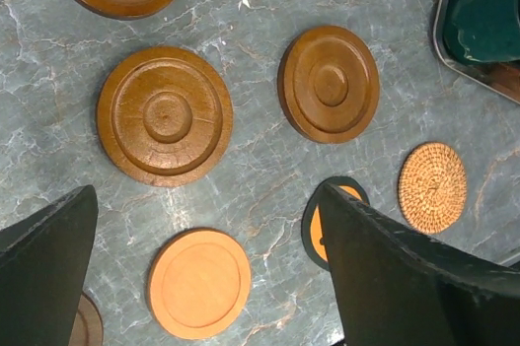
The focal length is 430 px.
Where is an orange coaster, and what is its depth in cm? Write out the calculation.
Location: (199, 284)
Endpoints: (199, 228), (199, 339)
Apparent size = 339 - 228 = 111 px
Actual size ≈ 9.1 cm
Distance = focal length × actual size / apparent size = 430 × 9.1 / 111 = 35.3 cm
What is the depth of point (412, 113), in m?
0.45
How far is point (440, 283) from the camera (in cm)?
7.2
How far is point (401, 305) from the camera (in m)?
0.09
